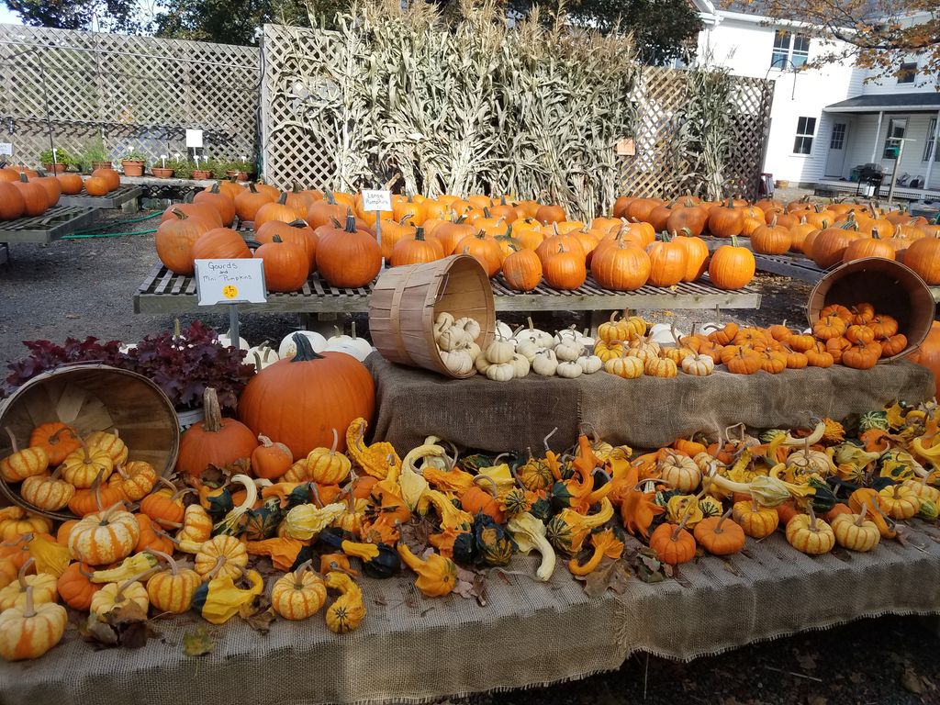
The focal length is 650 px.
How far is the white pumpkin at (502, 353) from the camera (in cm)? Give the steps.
Endpoints: (484, 353), (515, 353)
Actual span: about 13.0 cm
Apparent span = 515 - 484 = 31 px
Depth = focal length * actual span / apparent span = 650 * 13.0 / 31 = 272.6 cm
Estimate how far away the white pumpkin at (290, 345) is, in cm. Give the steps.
Endpoints: (278, 350), (327, 342)
Actual span: about 26.1 cm
Apparent span = sqrt((327 - 278)^2 + (350 - 342)^2) = 50 px
Depth = focal length * actual span / apparent span = 650 * 26.1 / 50 = 339.3 cm
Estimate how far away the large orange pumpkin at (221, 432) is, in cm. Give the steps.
Endpoints: (216, 392), (177, 469)
Actual span: about 32.0 cm
Apparent span = sqrt((216 - 177)^2 + (469 - 392)^2) = 86 px
Depth = focal length * actual span / apparent span = 650 * 32.0 / 86 = 241.9 cm
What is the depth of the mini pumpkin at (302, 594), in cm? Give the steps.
Endpoints: (274, 611), (322, 577)
Actual span: about 16.5 cm
Apparent span = sqrt((322 - 274)^2 + (611 - 577)^2) = 59 px
Depth = focal length * actual span / apparent span = 650 * 16.5 / 59 = 181.8 cm
